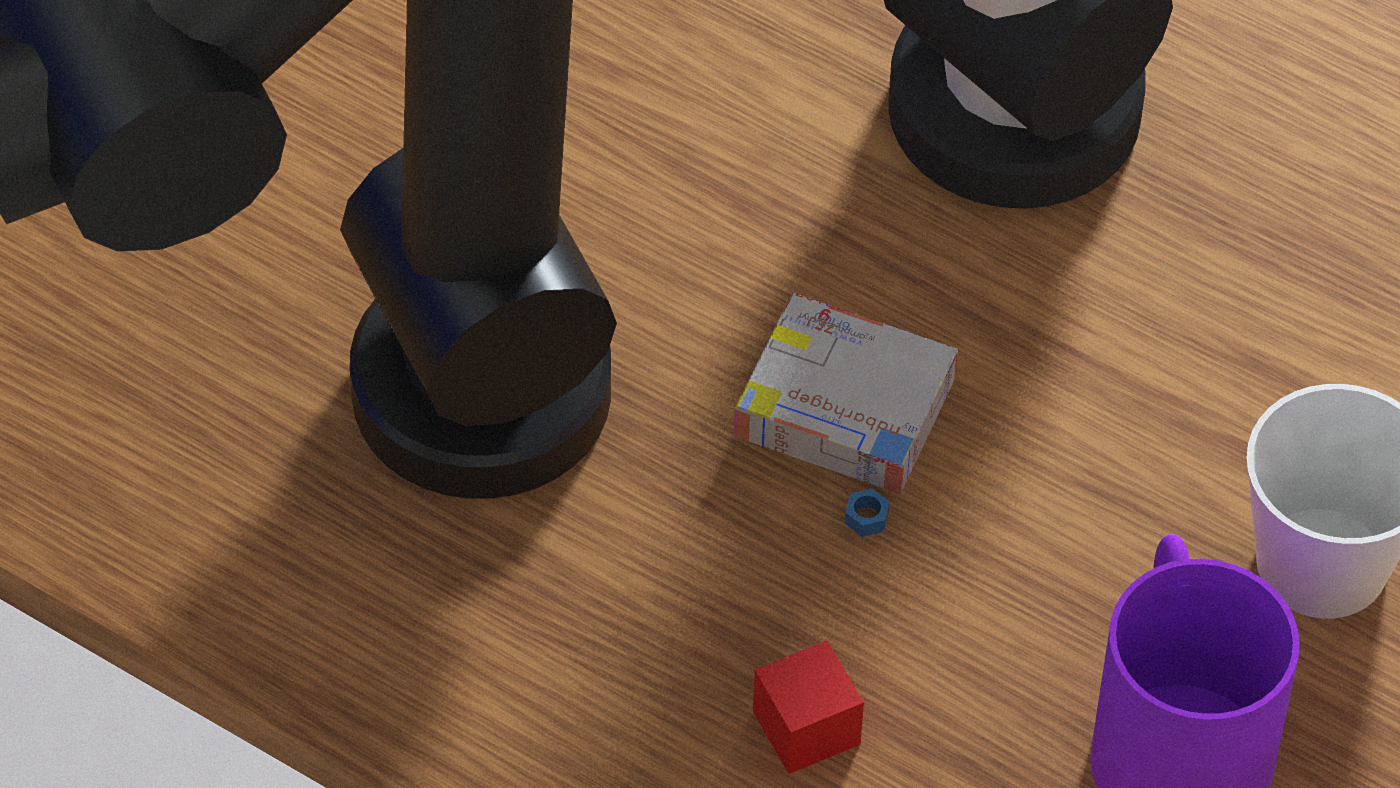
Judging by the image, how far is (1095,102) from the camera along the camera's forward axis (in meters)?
2.507

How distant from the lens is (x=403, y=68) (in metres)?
2.588

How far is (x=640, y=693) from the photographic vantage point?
237.5 centimetres

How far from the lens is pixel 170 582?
240.6 cm

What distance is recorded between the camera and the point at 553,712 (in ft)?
7.769

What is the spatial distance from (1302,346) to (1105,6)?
200mm

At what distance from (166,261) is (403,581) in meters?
0.226

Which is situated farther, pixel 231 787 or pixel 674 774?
pixel 231 787

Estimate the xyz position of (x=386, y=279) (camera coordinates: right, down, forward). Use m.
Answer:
(-0.147, -0.054, 2.367)

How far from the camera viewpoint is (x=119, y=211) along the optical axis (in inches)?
82.45

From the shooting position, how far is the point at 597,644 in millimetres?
2390

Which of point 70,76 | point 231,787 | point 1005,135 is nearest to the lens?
point 70,76

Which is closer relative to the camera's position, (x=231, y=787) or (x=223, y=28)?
(x=223, y=28)

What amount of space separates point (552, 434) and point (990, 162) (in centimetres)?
27.3

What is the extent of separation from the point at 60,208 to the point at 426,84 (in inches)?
14.15

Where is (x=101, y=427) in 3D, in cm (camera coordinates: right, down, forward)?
(-29.1, 1.6, 245.7)

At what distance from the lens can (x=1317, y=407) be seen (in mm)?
2385
